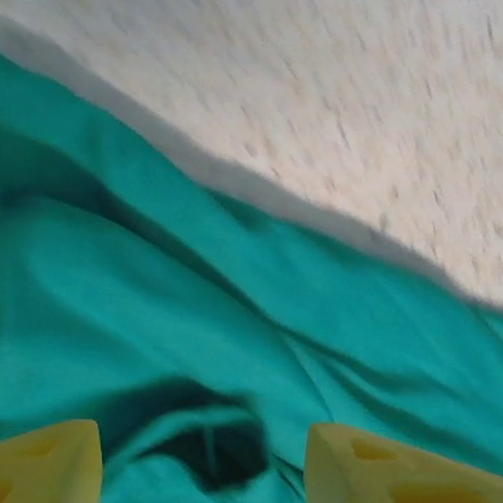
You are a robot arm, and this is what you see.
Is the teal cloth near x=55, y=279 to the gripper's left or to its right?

Left

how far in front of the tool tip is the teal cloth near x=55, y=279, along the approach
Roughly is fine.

About 0.07 metres

